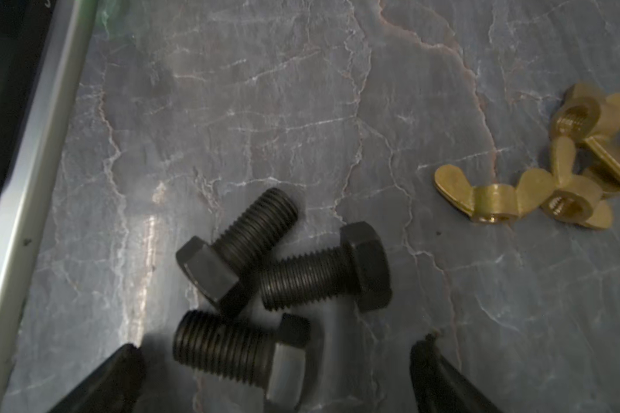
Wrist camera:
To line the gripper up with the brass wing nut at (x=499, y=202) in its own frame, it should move 82 mm to the right and 39 mm up.
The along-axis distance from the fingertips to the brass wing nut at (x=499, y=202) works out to 32 mm.
